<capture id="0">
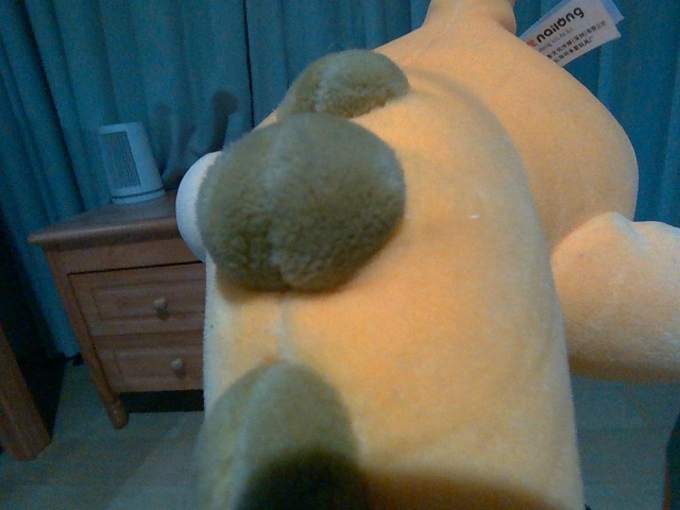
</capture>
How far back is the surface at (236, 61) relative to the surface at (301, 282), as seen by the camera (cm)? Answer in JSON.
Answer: {"result_cm": 97.6}
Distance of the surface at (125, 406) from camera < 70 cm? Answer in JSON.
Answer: {"result": false}
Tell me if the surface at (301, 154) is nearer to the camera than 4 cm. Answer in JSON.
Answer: {"result": false}
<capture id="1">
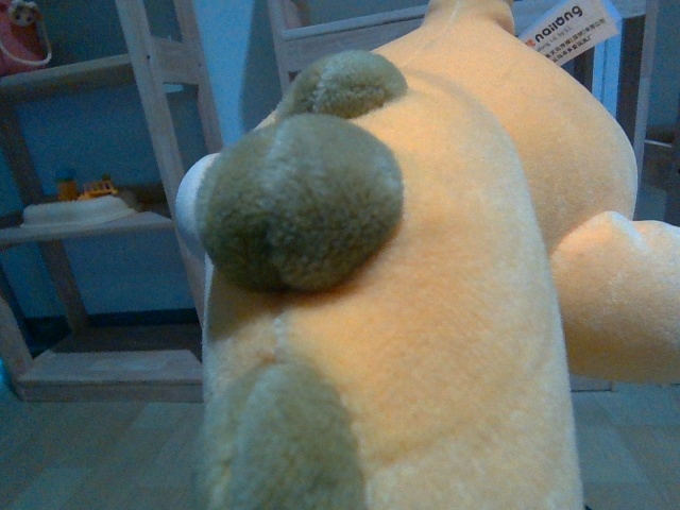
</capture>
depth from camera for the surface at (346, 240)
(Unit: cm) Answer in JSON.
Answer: {"result_cm": 6.3}
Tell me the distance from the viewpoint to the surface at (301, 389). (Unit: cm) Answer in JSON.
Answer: {"result_cm": 6.2}
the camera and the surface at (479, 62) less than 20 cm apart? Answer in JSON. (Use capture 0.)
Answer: {"result": true}
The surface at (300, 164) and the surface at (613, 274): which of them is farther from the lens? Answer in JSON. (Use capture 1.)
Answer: {"result": "surface at (613, 274)"}
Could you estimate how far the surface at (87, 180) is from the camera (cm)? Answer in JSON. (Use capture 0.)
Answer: {"result_cm": 116.2}
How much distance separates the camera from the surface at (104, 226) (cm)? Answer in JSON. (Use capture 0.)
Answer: {"result_cm": 86.5}
